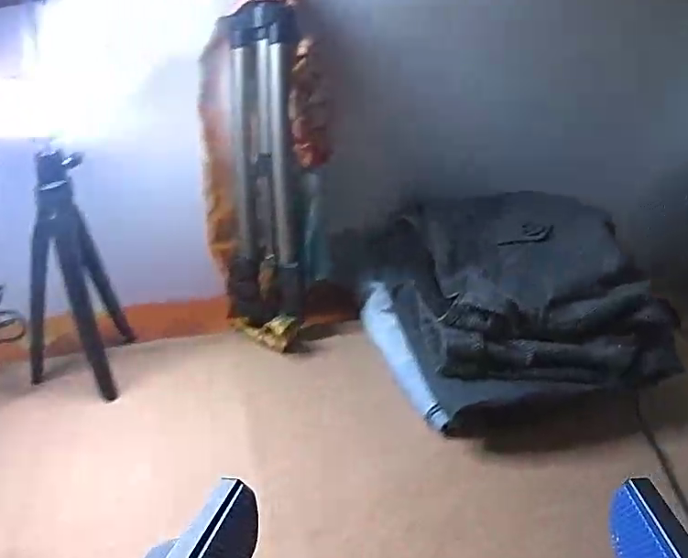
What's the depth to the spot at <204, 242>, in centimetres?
~53 centimetres
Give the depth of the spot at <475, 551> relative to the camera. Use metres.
~0.32 metres
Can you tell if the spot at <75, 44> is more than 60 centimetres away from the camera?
no
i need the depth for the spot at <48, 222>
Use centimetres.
~39 centimetres
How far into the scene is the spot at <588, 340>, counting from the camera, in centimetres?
~43 centimetres
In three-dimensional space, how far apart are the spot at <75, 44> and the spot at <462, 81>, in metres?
~0.38 metres
